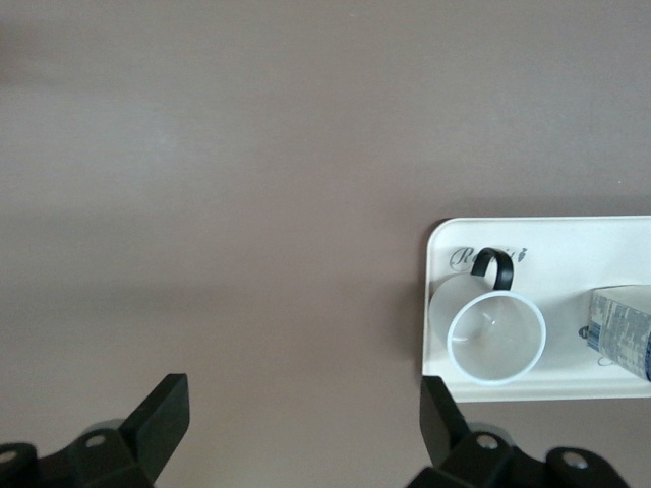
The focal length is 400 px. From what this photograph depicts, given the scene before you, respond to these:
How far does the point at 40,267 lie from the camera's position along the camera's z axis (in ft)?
1.439

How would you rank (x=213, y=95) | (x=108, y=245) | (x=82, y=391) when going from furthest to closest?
(x=82, y=391) > (x=108, y=245) > (x=213, y=95)

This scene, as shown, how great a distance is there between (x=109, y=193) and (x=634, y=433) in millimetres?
689

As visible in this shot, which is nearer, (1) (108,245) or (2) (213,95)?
(2) (213,95)

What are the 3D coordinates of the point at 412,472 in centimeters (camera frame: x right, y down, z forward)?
(10.6, 28.4, 49.6)

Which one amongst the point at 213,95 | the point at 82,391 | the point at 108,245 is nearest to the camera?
the point at 213,95

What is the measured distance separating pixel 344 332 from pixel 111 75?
372 millimetres

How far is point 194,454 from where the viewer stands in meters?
0.486

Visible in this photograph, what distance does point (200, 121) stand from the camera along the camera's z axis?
1.352 feet

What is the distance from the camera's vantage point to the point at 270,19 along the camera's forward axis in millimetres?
395

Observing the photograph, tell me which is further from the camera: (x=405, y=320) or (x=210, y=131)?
(x=405, y=320)

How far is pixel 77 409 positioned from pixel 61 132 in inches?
12.71

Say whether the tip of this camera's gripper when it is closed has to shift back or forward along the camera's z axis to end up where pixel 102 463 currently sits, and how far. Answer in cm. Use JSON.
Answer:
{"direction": "back", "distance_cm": 6.9}

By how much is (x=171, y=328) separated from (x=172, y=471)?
0.190m

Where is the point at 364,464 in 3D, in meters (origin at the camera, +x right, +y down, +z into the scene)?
(0.045, 0.272, 0.492)

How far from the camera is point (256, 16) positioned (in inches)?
15.51

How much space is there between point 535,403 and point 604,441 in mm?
107

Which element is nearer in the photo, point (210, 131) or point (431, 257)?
point (210, 131)

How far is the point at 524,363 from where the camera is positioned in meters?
0.382

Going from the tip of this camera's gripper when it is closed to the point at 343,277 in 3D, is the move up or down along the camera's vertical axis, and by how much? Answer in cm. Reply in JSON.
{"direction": "up", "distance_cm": 3.0}

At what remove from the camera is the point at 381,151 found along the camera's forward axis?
1.382ft

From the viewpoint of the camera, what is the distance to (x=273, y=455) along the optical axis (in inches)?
19.21

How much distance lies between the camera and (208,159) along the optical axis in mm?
420

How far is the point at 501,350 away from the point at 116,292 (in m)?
0.431

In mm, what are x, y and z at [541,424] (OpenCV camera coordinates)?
(265, 220, 487)

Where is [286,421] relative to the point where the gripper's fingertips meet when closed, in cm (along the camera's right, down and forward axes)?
(-4.1, 14.9, 31.5)

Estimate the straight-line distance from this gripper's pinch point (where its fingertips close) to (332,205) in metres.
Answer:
0.289
